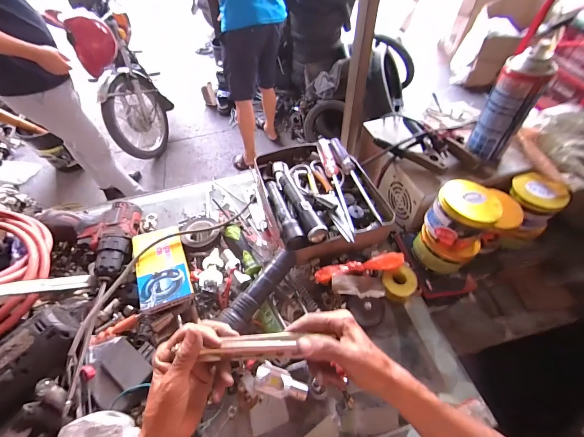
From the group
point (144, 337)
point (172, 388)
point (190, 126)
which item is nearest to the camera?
point (172, 388)

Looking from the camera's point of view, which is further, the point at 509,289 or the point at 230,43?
the point at 230,43

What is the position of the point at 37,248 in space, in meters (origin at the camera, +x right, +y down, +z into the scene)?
(-0.380, 0.045, 0.417)

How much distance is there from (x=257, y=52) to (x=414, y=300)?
1555 mm

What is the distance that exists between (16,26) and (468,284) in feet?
5.704

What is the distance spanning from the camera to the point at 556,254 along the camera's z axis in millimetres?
575

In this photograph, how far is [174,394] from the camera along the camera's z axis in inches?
10.93

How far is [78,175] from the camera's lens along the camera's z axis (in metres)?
2.028

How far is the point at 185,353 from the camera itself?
287 millimetres

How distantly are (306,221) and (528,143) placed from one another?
1.434 feet

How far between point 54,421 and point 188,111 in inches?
98.80

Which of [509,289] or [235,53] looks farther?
[235,53]

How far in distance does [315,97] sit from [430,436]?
2.166m

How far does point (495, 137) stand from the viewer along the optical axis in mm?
481

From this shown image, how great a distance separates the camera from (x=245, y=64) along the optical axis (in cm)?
156.0

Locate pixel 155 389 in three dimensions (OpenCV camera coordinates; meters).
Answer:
(-0.141, 0.177, 0.289)

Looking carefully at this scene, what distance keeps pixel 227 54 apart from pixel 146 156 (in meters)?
1.039

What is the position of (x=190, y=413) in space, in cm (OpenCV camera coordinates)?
(-11.5, 22.1, 31.8)

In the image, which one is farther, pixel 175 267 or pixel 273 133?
pixel 273 133

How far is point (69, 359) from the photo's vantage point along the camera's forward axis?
0.357 m

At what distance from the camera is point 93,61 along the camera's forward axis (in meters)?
1.368

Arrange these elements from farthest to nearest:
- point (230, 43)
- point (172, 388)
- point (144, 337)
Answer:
point (230, 43)
point (144, 337)
point (172, 388)

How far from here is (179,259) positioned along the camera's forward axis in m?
0.453
